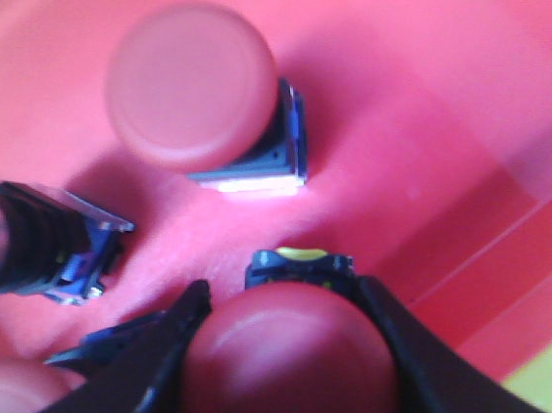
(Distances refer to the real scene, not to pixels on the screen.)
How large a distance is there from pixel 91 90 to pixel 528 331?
0.557 feet

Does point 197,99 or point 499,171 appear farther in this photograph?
point 499,171

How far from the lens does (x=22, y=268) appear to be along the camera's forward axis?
0.13 m

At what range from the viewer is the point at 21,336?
18.4cm

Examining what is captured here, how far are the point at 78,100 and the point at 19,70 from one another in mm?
29

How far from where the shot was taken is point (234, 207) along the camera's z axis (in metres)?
0.18

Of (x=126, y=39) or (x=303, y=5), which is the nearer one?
(x=126, y=39)

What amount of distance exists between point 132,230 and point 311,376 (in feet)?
0.39

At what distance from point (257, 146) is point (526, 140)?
0.306ft

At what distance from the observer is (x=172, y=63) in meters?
0.10

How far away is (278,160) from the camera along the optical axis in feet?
0.44

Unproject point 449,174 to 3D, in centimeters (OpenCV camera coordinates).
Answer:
(5.9, -1.1, 16.4)

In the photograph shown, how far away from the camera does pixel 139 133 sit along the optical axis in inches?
4.04

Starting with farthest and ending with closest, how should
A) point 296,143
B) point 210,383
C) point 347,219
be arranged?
1. point 347,219
2. point 296,143
3. point 210,383

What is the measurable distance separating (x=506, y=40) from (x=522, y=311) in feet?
0.30

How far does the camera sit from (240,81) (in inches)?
3.94

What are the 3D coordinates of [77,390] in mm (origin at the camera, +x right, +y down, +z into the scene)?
(-29, 27, 72)

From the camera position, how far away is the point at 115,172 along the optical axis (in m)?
0.18

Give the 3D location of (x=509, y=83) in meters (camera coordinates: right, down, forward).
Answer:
(0.080, -0.042, 0.163)

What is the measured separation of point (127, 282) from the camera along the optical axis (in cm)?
17.9

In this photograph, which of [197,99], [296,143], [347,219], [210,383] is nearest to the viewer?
[210,383]

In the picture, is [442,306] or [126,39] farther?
[442,306]
